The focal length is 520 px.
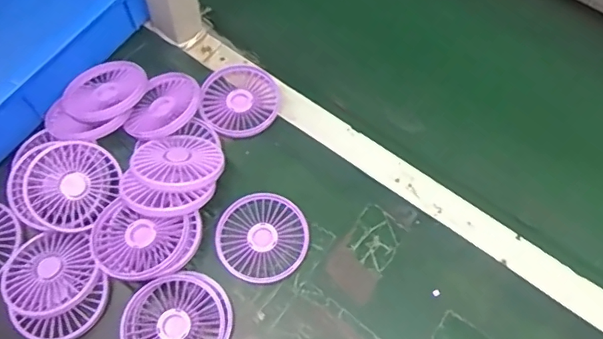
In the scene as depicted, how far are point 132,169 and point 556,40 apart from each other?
0.625 meters

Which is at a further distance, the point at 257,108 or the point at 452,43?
the point at 452,43

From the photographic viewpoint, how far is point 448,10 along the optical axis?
756 mm

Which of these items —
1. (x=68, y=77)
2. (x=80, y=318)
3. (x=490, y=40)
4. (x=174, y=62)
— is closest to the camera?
(x=80, y=318)

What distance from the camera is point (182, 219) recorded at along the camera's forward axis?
471 millimetres

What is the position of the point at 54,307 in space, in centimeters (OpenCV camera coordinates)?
(-22.1, 12.4, 46.5)

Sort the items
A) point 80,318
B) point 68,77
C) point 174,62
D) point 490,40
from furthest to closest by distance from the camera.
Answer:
point 490,40
point 174,62
point 68,77
point 80,318

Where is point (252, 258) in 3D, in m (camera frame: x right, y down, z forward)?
(-0.047, 0.085, 0.498)

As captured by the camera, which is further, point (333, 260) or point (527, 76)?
point (527, 76)

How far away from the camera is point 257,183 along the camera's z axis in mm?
535

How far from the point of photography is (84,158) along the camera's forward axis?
50.5 cm

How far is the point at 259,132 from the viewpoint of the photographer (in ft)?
1.825

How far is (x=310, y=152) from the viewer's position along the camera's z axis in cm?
55.0

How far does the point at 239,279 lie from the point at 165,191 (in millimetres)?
109

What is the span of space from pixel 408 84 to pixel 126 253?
51.0 centimetres

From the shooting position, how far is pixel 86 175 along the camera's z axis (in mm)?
494

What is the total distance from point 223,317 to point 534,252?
0.311 metres

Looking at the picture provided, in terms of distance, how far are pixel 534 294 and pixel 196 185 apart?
1.081ft

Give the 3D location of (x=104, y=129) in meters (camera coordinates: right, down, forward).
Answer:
(-0.198, -0.040, 0.523)

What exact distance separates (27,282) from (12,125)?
6.14 inches

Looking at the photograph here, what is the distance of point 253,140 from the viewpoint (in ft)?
1.815

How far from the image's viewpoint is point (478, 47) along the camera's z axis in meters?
0.780

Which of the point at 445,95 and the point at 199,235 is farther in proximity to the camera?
the point at 445,95
